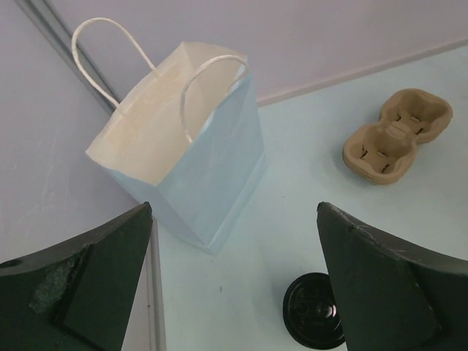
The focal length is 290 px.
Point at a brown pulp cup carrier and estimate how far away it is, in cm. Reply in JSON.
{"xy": [381, 150], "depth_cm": 52.4}
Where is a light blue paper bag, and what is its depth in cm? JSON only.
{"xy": [199, 199], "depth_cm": 37.2}
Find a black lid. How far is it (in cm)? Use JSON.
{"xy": [311, 317], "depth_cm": 36.8}
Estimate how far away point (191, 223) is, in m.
0.382
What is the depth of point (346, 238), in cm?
11.1
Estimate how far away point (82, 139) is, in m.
0.473
